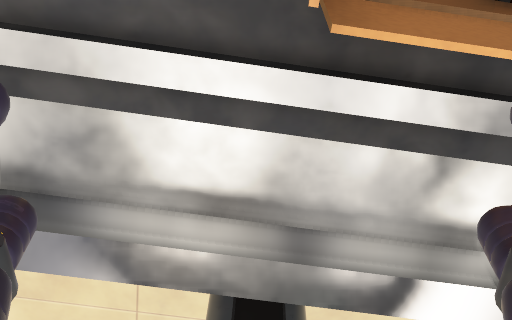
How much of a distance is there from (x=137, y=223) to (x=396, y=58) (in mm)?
286

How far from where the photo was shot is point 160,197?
47.2 cm

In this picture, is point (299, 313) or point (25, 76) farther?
point (299, 313)

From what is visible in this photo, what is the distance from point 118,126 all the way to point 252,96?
0.141 m

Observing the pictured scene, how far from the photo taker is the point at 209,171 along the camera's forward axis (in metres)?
0.457

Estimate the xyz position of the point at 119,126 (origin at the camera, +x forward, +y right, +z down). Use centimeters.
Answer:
(43.7, -13.0, -3.2)

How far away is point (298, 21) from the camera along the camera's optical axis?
375mm

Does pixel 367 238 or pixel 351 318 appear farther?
pixel 351 318

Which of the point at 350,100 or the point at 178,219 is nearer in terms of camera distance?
the point at 350,100

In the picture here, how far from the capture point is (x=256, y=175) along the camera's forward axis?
458 millimetres

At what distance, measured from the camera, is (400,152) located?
1.452 feet

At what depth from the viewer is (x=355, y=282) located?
1.440 feet

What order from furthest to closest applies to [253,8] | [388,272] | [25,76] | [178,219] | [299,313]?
1. [299,313]
2. [178,219]
3. [388,272]
4. [25,76]
5. [253,8]

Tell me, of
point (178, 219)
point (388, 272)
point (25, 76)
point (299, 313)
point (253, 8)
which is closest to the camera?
point (253, 8)

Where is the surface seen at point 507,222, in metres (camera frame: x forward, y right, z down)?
(0.152, 0.084, 0.021)

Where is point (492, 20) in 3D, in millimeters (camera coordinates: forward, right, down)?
(269, 139, -82)

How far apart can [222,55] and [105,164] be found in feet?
0.553

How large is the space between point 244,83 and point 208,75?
30 mm

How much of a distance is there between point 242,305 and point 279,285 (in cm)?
65.7

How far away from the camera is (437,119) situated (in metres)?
0.389

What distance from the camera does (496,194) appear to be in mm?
461

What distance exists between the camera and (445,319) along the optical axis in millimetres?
457

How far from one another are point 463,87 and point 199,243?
0.907 ft
